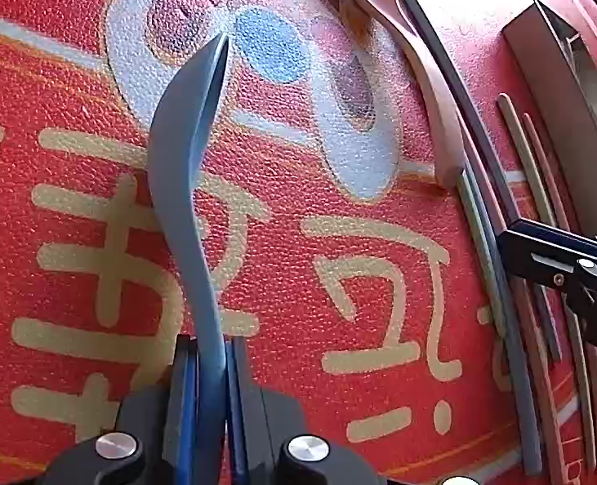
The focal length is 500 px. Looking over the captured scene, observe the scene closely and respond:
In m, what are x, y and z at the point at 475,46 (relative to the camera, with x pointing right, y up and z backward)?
(0.121, 0.124, -0.299)

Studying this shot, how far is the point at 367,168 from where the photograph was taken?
0.19 meters

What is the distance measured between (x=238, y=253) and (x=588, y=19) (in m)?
0.74

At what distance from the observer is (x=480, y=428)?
186mm

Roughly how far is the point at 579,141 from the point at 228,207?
0.869 feet

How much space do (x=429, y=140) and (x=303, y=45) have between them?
0.07 metres

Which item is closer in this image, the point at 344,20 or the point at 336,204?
the point at 336,204

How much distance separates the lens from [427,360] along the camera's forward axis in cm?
17.9

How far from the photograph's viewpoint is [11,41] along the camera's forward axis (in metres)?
0.13

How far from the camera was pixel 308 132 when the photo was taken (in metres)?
0.18

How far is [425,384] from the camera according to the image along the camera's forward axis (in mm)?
175

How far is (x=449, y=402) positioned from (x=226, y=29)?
0.538 feet

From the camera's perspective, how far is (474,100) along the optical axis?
10.58 inches

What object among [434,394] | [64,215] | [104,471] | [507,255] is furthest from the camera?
[507,255]

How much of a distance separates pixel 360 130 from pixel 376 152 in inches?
0.43

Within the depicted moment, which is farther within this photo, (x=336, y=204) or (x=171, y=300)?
(x=336, y=204)

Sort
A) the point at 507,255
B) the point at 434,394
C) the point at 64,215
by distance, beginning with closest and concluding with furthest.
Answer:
1. the point at 64,215
2. the point at 434,394
3. the point at 507,255

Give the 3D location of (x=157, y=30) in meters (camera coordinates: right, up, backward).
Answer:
(-0.047, 0.074, -0.158)

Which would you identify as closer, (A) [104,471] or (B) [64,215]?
(A) [104,471]

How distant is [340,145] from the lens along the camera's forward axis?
0.19 meters

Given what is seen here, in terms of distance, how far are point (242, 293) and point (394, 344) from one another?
0.06 m

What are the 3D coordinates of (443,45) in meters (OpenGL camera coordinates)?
(0.085, 0.107, -0.258)

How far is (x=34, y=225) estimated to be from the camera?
11.5 cm
